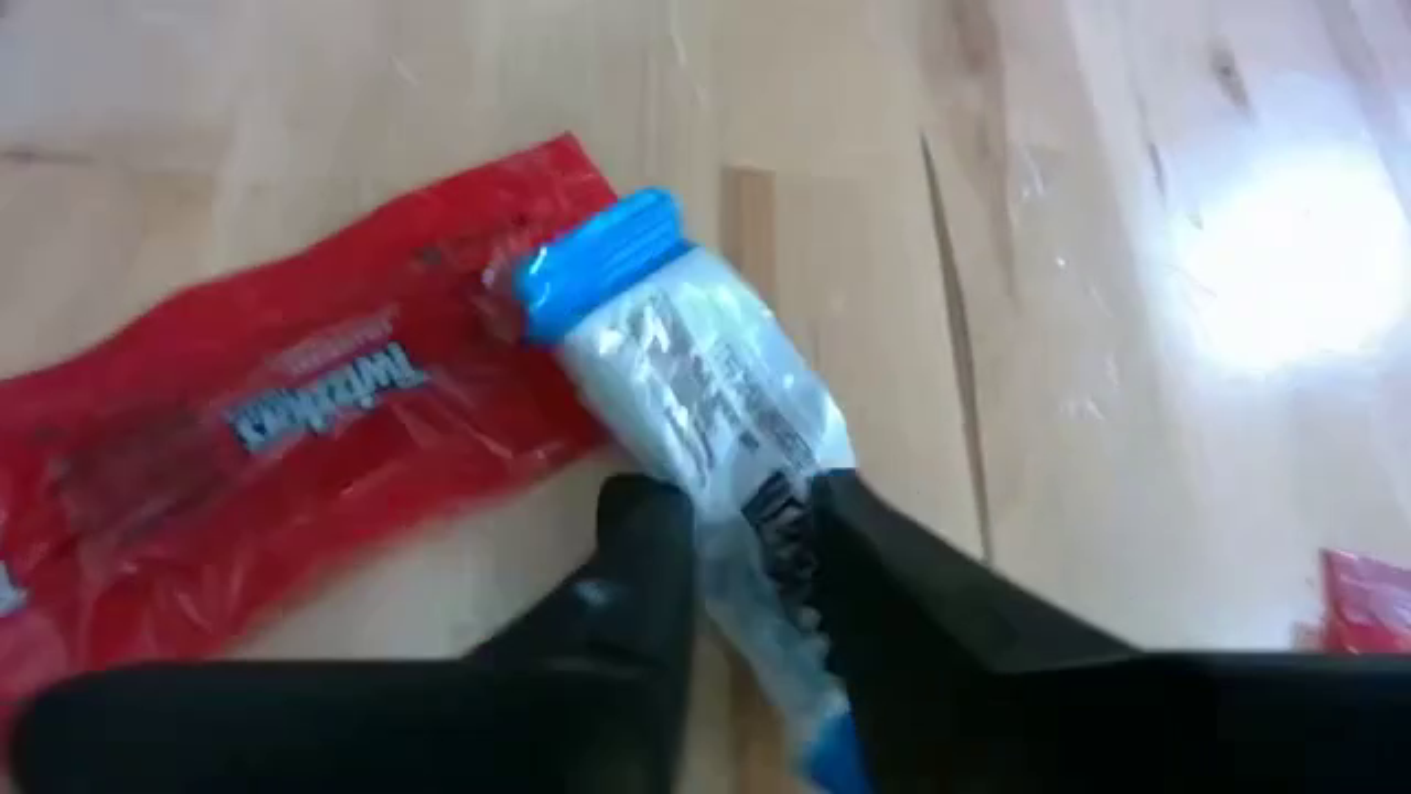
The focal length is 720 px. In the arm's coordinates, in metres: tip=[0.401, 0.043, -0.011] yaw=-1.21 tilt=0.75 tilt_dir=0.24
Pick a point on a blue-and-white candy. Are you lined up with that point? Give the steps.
Blue-and-white candy: at (695, 409)
Where the gripper would land if lowered straight down: (772, 515)
Offset right in the image ≈ -0.014 m
Offset up in the image ≈ 0.011 m
Image right, in the arm's axes = (cos(yaw), sin(yaw)) = (cos(-1.21), sin(-1.21)) = (0.353, -0.936)
Image up, in the arm's axes = (-sin(yaw), cos(yaw)) = (0.936, 0.353)
Move = offset right · image right + offset up · image up = -0.014 · (0.353, -0.936) + 0.011 · (0.936, 0.353) = (0.005, 0.017) m
Target = tip + move = (0.401, 0.043) + (0.005, 0.017) = (0.406, 0.060) m
Distance to move = √(0.005² + 0.017²) = 0.018 m
Lined up (within 0.02 m)? 0.018 < 0.02, so yes
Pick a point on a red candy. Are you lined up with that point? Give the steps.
Red candy: at (289, 431)
Where the gripper would land if lowered straight down: (772, 515)
Offset right in the image ≈ -0.067 m
Offset up in the image ≈ 0.006 m
Image right, in the arm's axes = (cos(yaw), sin(yaw)) = (cos(-1.21), sin(-1.21)) = (0.353, -0.936)
Image up, in the arm's axes = (-sin(yaw), cos(yaw)) = (0.936, 0.353)
Move = offset right · image right + offset up · image up = -0.067 · (0.353, -0.936) + 0.006 · (0.936, 0.353) = (-0.018, 0.065) m
Target = tip + move = (0.401, 0.043) + (-0.018, 0.065) = (0.383, 0.108) m
Distance to move = √((-0.018)² + 0.065²) = 0.067 m
Lined up (within 0.02 m)? 0.067 ≥ 0.02, so no
